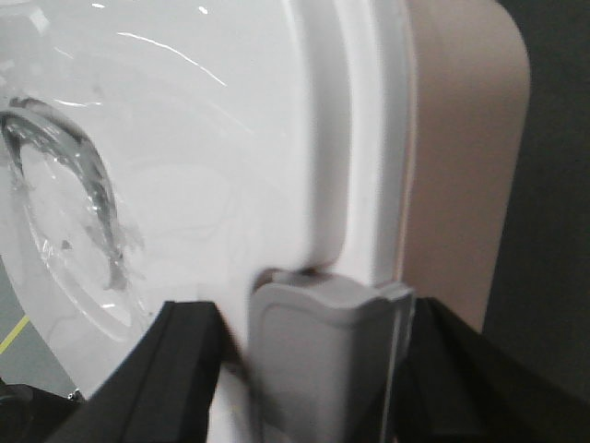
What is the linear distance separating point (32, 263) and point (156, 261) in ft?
0.481

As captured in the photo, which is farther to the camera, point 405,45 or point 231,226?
point 231,226

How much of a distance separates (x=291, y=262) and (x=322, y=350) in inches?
0.70

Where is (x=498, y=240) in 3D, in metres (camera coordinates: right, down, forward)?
(0.051, 0.009, 0.116)

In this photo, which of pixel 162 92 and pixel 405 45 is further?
pixel 162 92

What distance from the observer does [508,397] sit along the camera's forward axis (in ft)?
0.233

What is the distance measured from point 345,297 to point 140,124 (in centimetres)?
7.2

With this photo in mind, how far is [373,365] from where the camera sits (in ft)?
0.282

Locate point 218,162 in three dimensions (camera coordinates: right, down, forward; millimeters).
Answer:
(-17, -10, 101)

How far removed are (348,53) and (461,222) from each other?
45 millimetres

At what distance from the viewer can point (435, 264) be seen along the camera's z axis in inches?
3.91

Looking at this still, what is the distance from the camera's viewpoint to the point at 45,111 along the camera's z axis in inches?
6.15

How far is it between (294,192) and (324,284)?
1.8 centimetres

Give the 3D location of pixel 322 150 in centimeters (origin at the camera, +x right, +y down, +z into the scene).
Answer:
(0.5, -1.0, 8.0)

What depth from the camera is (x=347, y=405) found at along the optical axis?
0.281 ft

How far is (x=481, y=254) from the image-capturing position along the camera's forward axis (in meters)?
0.111

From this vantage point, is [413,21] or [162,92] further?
[162,92]

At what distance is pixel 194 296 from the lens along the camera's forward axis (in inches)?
4.81

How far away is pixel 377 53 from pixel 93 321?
180mm

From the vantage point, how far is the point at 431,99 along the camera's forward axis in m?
0.081

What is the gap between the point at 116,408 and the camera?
0.072 m
